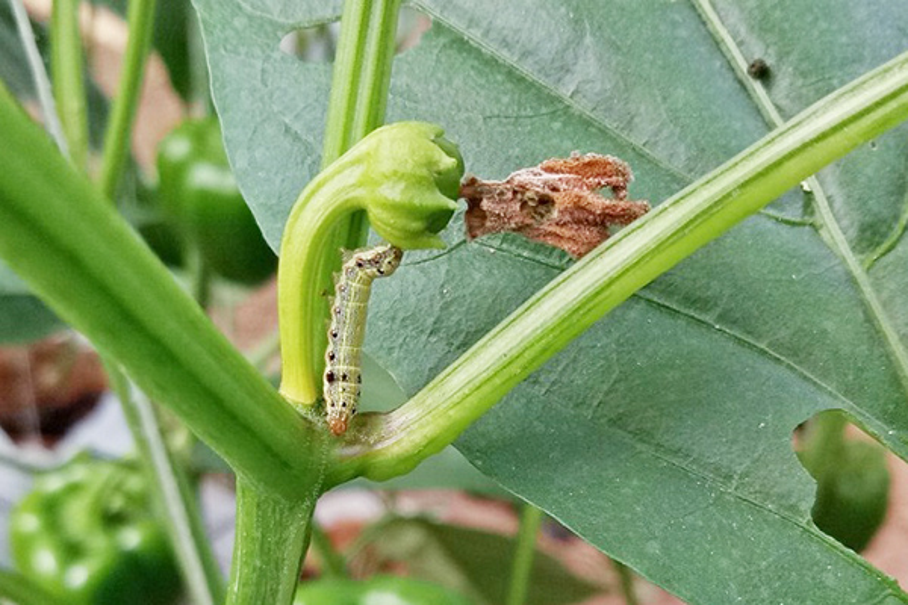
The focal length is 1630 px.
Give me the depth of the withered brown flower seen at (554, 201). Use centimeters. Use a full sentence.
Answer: The depth of the withered brown flower seen at (554, 201) is 14.6 cm.
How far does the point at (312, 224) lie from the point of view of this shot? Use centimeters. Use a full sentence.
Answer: The distance between the lens and the point at (312, 224) is 13.7 cm.
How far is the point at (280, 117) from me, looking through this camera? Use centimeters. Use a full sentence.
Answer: From the lens, the point at (280, 117) is about 17.1 cm away.
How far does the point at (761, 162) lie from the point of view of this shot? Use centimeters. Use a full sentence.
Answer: Judging by eye, the point at (761, 162) is 13.5 cm from the camera.
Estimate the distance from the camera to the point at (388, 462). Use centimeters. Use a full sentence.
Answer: The point at (388, 462) is at a depth of 14.1 cm.
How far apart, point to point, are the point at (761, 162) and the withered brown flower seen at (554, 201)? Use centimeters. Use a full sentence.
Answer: Taking depth into account, the point at (761, 162) and the withered brown flower seen at (554, 201) are 2.0 cm apart.
